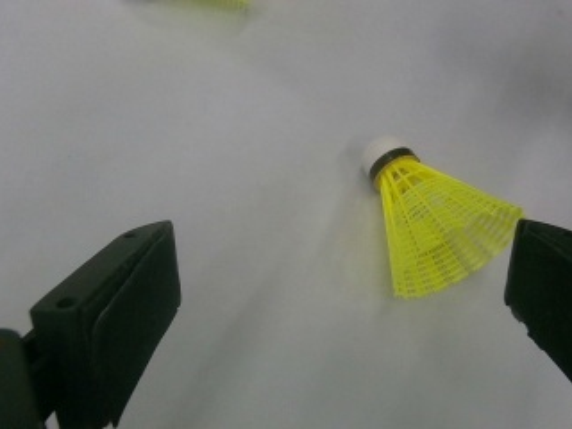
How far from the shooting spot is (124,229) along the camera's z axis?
180 mm

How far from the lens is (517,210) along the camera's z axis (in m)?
0.151

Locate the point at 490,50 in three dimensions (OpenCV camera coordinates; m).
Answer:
(0.152, -0.122, 0.279)

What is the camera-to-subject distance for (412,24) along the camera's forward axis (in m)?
0.276

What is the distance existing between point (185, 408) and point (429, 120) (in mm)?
208

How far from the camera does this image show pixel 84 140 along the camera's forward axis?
0.195m

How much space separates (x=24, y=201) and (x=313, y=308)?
14.0cm

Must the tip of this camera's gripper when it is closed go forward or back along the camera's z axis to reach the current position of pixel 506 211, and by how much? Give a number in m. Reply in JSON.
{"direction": "forward", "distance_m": 0.038}

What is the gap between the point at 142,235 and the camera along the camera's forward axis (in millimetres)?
88

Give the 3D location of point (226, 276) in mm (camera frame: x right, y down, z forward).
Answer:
(-27, 28, 179)

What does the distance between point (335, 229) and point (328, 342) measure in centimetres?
5.6

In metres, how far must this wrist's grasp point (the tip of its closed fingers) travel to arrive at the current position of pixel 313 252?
0.080

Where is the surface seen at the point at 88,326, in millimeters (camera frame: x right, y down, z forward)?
(-31, 17, 61)

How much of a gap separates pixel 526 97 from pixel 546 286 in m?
0.246

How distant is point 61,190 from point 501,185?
240 millimetres

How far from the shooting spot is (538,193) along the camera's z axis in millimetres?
232

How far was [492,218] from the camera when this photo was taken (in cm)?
15.4

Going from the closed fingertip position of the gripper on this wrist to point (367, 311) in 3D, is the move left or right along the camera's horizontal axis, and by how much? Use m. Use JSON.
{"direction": "right", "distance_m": 0.023}

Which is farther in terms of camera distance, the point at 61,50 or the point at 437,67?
the point at 437,67

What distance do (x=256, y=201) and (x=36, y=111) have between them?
0.118 meters

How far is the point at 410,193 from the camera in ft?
0.567

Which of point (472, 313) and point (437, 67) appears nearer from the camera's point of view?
point (472, 313)

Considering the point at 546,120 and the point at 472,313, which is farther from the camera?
the point at 546,120

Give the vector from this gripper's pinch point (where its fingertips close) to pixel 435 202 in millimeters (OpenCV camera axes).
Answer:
(48, -11, 50)

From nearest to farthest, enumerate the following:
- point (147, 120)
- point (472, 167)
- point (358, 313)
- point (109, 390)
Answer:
point (109, 390), point (358, 313), point (147, 120), point (472, 167)

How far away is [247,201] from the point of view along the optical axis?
197mm

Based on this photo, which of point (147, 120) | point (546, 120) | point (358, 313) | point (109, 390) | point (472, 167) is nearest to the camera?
point (109, 390)
